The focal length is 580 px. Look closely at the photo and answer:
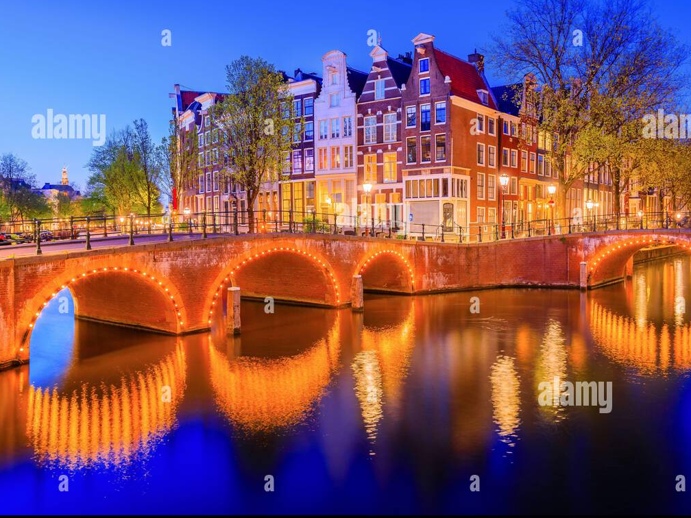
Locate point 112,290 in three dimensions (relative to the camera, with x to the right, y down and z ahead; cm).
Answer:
(-1109, 151, 2842)

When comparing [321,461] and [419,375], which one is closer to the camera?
[321,461]

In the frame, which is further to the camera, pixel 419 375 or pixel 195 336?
pixel 195 336

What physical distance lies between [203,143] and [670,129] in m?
46.8

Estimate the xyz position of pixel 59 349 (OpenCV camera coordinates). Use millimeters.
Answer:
(-11605, 3689, 24445)

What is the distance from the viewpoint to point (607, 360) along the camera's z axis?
21212 millimetres

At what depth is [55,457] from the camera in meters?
13.8

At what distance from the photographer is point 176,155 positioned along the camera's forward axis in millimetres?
50306

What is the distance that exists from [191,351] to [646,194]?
66.1m

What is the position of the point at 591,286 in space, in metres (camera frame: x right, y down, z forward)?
(16.98, 1.91, 39.50)

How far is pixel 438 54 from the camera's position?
44.7m

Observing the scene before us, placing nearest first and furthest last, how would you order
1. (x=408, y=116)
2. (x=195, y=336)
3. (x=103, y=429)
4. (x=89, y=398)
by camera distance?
(x=103, y=429), (x=89, y=398), (x=195, y=336), (x=408, y=116)

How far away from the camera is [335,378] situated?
65.3 feet

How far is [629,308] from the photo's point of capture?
106 feet

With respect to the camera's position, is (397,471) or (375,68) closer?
(397,471)

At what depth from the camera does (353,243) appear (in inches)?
1287

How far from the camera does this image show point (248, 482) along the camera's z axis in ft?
40.6

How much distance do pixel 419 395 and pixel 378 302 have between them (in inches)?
713

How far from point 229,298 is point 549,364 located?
1394cm

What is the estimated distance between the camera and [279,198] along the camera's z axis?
55.4m

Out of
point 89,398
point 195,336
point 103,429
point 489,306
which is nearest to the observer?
point 103,429

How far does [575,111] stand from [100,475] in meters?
35.2

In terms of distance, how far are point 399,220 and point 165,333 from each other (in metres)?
24.5
